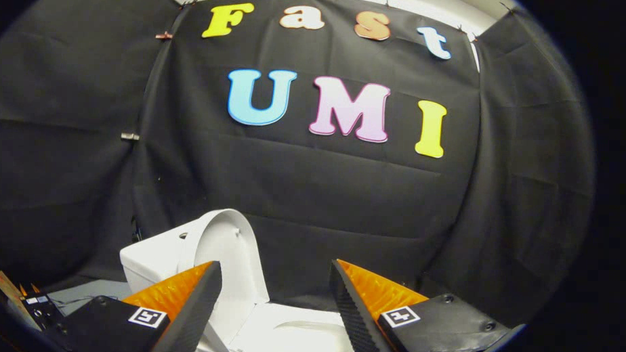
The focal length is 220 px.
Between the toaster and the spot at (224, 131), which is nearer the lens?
Toaster not visible

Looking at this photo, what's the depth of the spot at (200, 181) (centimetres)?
Approx. 89.4 centimeters

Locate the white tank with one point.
(154, 258)

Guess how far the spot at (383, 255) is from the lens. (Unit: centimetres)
Approx. 90.6 centimeters

